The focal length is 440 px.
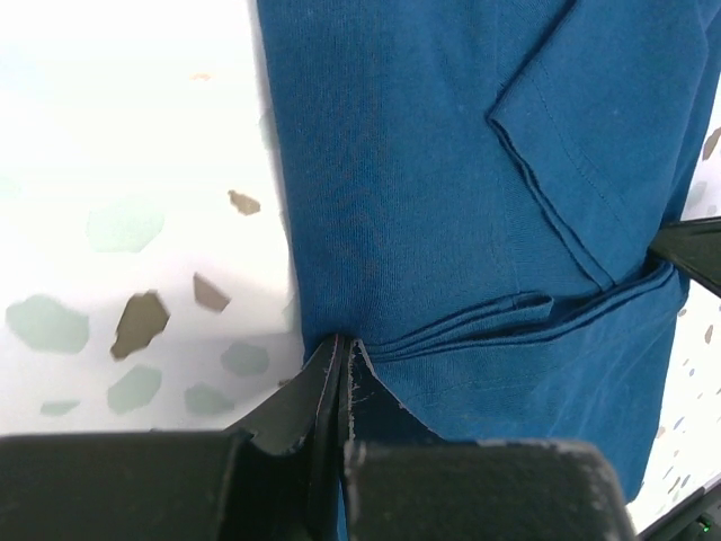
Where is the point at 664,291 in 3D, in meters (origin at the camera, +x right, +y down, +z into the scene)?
(0.154, 0.009, 0.226)

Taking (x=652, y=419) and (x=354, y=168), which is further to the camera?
(x=652, y=419)

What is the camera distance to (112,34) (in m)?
0.096

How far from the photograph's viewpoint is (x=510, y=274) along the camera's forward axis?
17.8cm

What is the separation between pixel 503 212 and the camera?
0.169 meters

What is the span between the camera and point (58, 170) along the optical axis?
3.89 inches

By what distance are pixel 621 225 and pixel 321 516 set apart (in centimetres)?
19.4

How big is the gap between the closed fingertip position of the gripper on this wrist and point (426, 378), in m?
0.041

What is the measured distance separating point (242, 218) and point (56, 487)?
0.098 meters

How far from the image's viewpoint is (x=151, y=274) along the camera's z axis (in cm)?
11.6

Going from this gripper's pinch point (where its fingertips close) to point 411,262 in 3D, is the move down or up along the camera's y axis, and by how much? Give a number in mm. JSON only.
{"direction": "up", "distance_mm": 29}

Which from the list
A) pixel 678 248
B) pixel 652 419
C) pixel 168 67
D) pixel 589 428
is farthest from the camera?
pixel 652 419

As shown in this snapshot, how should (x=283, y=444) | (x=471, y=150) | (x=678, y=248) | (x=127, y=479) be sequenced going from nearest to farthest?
(x=127, y=479)
(x=283, y=444)
(x=471, y=150)
(x=678, y=248)

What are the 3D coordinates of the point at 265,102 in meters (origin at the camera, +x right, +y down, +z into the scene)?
(-0.027, -0.046, 0.116)

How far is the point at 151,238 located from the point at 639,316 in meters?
0.229

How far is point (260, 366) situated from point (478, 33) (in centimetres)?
12.8

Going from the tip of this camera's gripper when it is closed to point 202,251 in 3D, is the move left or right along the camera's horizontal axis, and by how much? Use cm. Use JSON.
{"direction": "left", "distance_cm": 3.7}

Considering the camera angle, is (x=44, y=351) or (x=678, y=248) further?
(x=678, y=248)

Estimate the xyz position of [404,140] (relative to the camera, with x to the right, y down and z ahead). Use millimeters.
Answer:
(12, -42, 137)

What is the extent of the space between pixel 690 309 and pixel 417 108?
0.261m

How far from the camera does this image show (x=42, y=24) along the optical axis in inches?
3.53

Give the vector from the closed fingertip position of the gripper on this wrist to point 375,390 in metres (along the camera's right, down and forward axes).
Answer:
(0.010, 0.001, -0.052)

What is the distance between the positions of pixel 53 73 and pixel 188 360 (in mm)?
79

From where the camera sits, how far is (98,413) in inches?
4.76

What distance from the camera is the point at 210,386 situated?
13.5 centimetres

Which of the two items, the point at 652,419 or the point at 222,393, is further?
the point at 652,419

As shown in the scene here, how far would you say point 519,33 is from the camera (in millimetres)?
149
